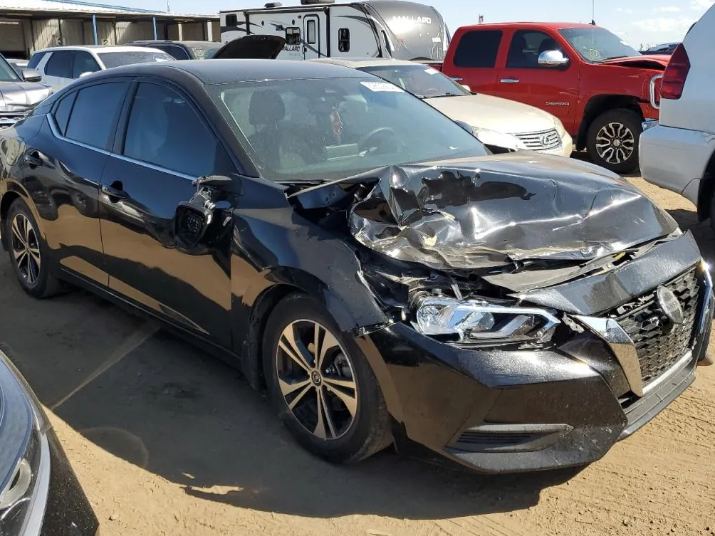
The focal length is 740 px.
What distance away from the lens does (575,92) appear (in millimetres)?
10125

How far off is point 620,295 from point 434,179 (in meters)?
0.94

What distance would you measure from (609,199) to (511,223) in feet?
1.77

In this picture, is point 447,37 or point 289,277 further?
point 447,37

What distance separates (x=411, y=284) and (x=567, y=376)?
0.67 m

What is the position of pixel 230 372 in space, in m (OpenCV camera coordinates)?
(-0.72, 0.59, 4.19)

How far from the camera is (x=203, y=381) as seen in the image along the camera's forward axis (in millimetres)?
4096

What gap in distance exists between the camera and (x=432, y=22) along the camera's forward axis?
15.7m

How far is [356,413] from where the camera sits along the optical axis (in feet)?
9.84

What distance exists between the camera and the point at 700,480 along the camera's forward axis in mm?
3078

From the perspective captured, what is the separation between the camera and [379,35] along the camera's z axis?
47.7 feet

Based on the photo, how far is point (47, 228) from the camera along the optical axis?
5044 millimetres

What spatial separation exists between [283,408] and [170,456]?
55 cm

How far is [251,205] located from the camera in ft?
11.2

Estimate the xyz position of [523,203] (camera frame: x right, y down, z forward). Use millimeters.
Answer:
(746, -291, 3295)

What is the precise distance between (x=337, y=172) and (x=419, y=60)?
1199cm

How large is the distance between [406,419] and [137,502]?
1.20m

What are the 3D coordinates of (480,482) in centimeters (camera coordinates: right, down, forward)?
(52, 91, 314)

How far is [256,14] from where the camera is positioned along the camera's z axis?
1740 centimetres

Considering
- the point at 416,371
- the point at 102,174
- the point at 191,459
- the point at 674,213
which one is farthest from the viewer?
the point at 674,213

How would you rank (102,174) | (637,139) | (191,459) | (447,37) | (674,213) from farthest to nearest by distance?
(447,37)
(637,139)
(674,213)
(102,174)
(191,459)

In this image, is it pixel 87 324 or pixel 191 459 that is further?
pixel 87 324

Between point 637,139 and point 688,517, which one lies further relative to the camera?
point 637,139
